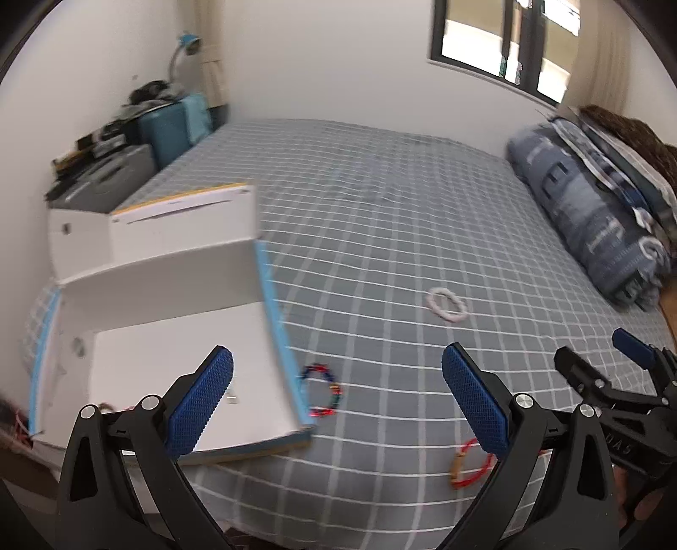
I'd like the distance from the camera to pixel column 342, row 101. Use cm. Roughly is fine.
Around 99 cm
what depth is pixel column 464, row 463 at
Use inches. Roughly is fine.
Around 9 in
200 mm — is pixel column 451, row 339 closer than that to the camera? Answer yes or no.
No
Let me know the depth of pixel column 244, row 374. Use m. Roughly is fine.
Around 0.30 m
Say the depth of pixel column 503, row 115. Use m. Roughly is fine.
Around 0.85 m
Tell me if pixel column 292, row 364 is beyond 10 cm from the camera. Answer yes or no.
Yes
